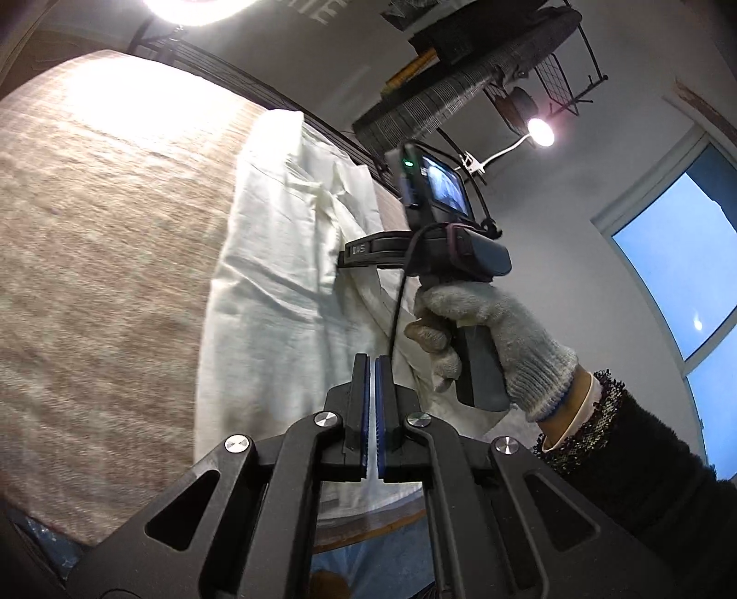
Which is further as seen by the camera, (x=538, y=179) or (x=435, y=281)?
(x=538, y=179)

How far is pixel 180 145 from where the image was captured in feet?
0.784

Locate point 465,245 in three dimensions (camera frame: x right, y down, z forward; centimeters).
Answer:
(7.2, -3.8, 20.5)

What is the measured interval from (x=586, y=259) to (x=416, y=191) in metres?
1.283

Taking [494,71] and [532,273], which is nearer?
[494,71]

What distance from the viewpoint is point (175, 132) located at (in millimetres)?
240

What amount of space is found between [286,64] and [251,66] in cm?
18.5

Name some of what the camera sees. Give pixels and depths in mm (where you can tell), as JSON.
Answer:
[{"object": "window", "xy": [682, 258]}, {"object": "metal rack", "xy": [559, 83]}, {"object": "lamp", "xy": [540, 132], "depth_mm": 750}, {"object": "white garment", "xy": [276, 258], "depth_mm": 246}, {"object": "beige woven tabletop", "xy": [102, 230]}]

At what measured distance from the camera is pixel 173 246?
7.27 inches

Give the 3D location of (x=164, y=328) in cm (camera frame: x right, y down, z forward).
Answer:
(-13.7, 2.2, 15.1)

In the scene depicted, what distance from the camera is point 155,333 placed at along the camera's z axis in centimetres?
14.4

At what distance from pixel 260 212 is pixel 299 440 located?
0.808ft

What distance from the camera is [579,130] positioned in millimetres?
1194

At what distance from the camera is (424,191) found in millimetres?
245

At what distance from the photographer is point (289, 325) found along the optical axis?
22.0cm

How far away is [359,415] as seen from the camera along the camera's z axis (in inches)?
3.36

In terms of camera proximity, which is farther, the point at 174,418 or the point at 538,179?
the point at 538,179

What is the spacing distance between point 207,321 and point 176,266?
55mm
